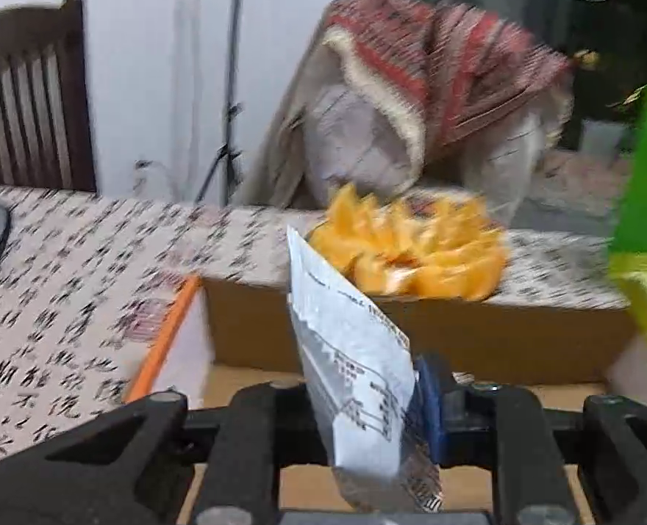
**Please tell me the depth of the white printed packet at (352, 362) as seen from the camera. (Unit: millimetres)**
It's 104 mm away.

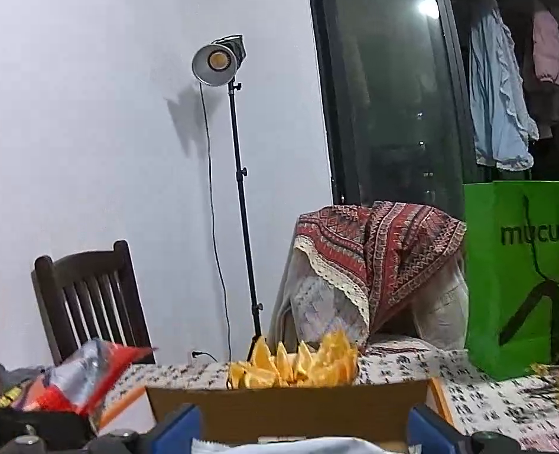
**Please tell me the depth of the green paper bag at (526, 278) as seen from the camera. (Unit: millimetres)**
It's 512 mm away.

